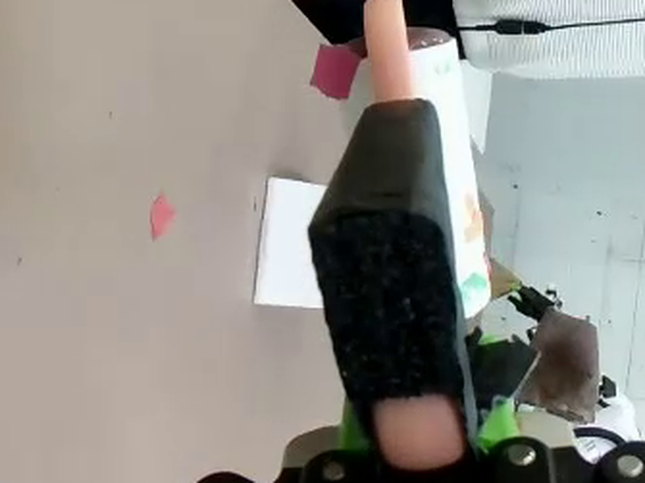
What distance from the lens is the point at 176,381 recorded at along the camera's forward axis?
45.0 cm

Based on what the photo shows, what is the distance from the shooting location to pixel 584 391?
103.9 centimetres

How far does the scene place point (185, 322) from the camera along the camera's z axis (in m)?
0.46

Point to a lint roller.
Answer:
(436, 89)

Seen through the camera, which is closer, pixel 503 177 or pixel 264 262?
pixel 264 262

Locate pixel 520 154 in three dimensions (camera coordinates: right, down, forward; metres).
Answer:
(1.176, -0.517, 4.001)

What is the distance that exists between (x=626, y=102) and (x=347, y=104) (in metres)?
3.61

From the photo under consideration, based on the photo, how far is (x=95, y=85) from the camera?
0.34m

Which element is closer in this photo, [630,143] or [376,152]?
[376,152]

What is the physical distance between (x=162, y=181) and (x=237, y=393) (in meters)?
0.20

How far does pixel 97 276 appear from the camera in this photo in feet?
1.19

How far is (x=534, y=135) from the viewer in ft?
13.04

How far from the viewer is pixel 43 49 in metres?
0.30

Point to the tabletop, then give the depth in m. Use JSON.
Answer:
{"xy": [58, 97], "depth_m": 0.313}

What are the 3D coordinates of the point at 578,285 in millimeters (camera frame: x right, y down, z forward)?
(1475, 268, 3832)

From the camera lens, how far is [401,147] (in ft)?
0.38

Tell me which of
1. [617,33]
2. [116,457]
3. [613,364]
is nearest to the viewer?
[116,457]

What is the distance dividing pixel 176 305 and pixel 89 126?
14.5cm

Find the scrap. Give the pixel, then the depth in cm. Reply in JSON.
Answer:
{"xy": [162, 212], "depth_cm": 41.6}

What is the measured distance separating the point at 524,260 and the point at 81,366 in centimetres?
382.8
